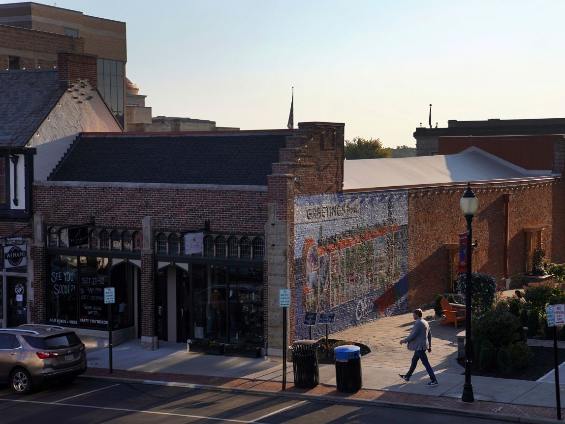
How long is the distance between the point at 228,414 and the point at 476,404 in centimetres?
559

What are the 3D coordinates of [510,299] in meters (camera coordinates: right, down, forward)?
(8.17, 3.14, 26.42)

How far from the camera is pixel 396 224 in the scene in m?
27.9

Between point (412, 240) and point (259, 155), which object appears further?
point (412, 240)

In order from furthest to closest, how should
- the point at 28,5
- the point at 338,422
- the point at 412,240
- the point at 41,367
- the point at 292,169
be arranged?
the point at 28,5, the point at 412,240, the point at 292,169, the point at 41,367, the point at 338,422

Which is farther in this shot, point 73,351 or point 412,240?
point 412,240

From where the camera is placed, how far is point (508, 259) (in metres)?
36.3

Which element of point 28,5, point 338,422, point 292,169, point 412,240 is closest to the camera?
point 338,422

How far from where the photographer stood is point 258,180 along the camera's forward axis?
23.1 meters

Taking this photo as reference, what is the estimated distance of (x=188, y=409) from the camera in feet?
56.1

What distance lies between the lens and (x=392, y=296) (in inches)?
1100

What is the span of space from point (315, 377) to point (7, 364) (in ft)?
25.8

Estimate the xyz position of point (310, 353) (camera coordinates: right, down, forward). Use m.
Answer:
(0.71, 3.55, 18.59)

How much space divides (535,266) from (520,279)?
57.6 inches

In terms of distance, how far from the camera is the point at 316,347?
61.0ft

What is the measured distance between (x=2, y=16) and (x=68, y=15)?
20.6 ft

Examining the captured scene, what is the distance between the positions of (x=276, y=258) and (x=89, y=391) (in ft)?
20.8

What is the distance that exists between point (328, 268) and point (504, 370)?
6.93 metres

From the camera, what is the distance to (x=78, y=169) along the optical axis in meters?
26.7

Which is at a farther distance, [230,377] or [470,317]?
[230,377]

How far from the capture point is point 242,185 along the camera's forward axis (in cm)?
2270

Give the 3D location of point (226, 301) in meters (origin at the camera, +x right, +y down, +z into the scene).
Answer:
(-1.76, 2.79, 23.06)

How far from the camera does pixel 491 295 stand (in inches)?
976
